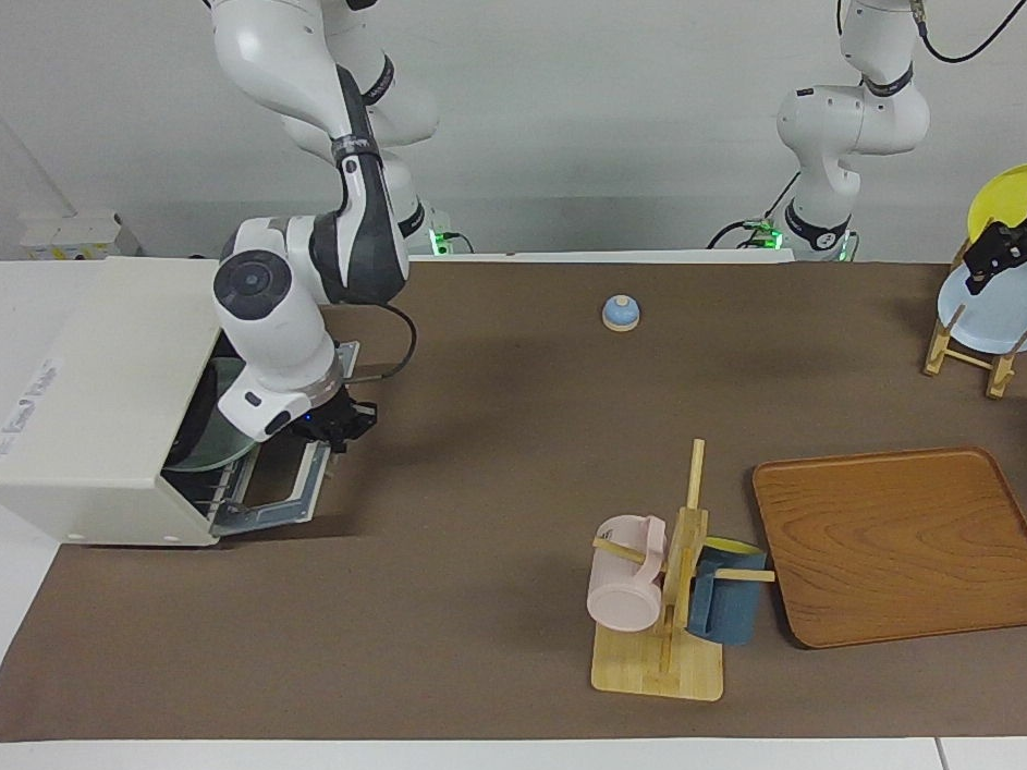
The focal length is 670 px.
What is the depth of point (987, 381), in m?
1.09
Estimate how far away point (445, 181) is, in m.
1.83
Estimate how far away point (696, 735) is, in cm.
78.4
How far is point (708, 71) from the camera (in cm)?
160.0
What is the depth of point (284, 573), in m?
0.89
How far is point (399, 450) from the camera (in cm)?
100.6
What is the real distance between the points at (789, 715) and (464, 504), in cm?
50.1
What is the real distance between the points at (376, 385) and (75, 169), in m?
1.32
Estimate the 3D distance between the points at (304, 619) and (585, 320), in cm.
62.5
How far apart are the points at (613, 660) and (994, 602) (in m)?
0.51
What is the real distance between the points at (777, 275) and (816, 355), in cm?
19.5
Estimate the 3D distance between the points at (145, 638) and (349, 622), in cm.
25.0
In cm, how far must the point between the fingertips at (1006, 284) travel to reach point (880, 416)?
31.1
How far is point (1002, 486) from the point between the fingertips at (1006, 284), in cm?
34.6
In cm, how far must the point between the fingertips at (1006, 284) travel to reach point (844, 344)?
35.5
